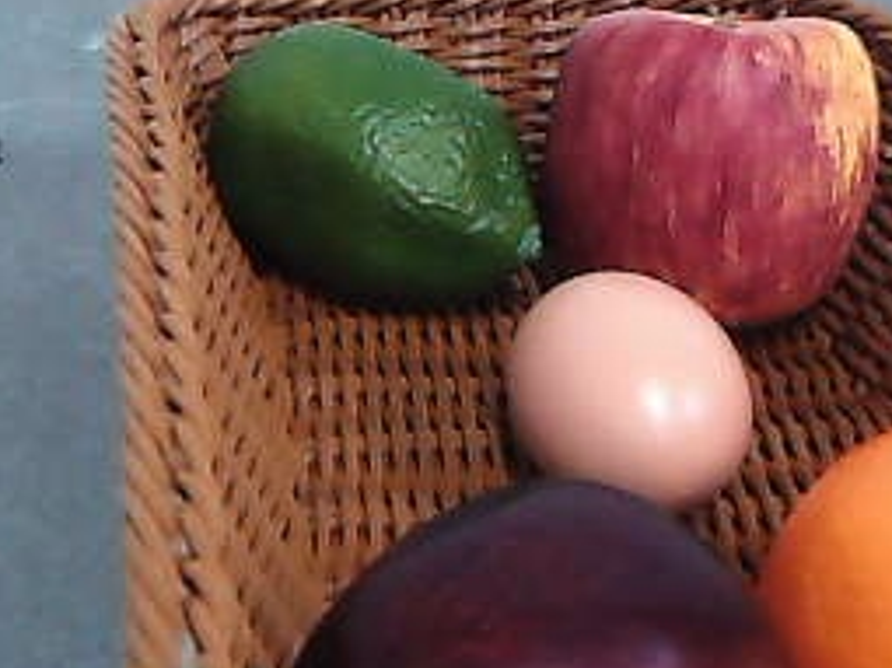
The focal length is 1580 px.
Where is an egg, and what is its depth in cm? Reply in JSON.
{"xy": [631, 389], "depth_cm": 28.7}
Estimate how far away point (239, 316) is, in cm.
32.9
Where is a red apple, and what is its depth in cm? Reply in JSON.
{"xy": [711, 155], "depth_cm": 32.9}
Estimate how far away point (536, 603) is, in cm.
20.4
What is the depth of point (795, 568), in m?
0.236
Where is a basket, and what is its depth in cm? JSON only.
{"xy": [201, 386], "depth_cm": 25.3}
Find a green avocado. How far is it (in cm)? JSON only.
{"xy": [379, 162], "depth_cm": 34.5}
